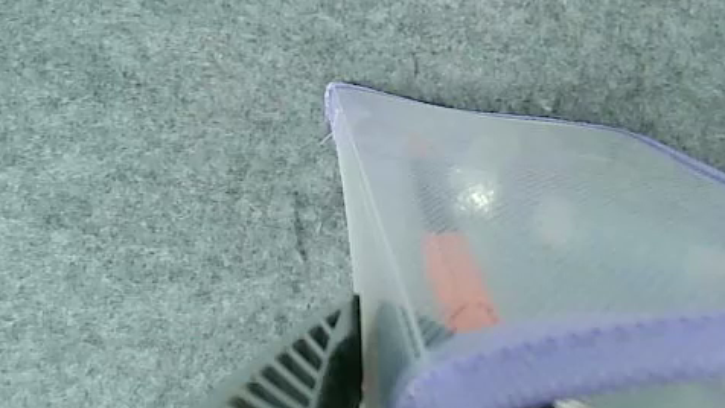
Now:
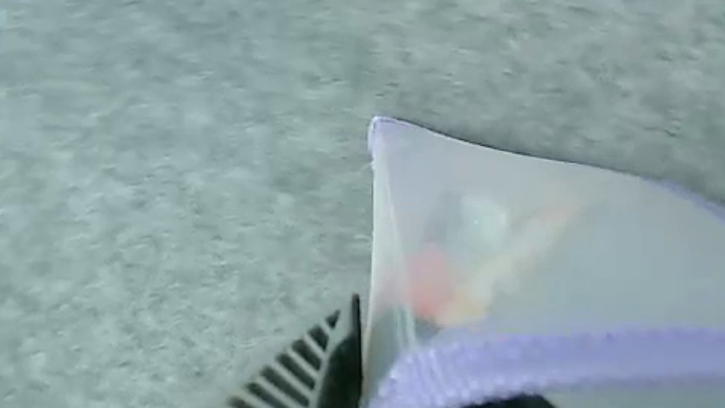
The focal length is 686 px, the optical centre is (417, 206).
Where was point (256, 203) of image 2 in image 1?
[29, 250]
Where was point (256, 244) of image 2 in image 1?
[42, 292]
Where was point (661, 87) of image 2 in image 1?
[410, 10]
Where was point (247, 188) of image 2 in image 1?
[14, 238]
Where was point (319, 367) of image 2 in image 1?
on the gripper
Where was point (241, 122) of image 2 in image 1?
out of view
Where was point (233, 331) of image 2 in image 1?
[46, 388]
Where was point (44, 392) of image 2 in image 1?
out of view
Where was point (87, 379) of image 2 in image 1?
out of view
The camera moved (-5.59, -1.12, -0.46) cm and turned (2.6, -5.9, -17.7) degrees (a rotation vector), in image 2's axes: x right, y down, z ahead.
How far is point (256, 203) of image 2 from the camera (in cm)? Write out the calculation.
Match in image 1: (29, 250)
Lens distortion: small
With the camera's turn undone = (29, 250) rotated by (-2.6, 5.9, 17.7) degrees = (116, 174)
Disparity in x = 116 - 256 = -140 px
Pixels from centre = 116 - 417 = -301 px
Depth = (focal length · move right - pixels from centre · move ahead) / disparity = (686 · (-5.59) - (-301) · (-0.46)) / (-140) = (-3834.74 - 138.46) / (-140) = -3973.2 / (-140) = 28.4 cm
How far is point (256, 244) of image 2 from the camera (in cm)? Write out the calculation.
Match in image 1: (42, 292)
Lens distortion: small
With the camera's turn undone = (42, 292) rotated by (-2.6, 5.9, 17.7) degrees = (115, 216)
Disparity in x = 115 - 256 = -141 px
Pixels from centre = 115 - 417 = -302 px
Depth = (focal length · move right - pixels from centre · move ahead) / disparity = (686 · (-5.59) - (-302) · (-0.46)) / (-141) = (-3834.74 - 138.92) / (-141) = -3973.66 / (-141) = 28.2 cm
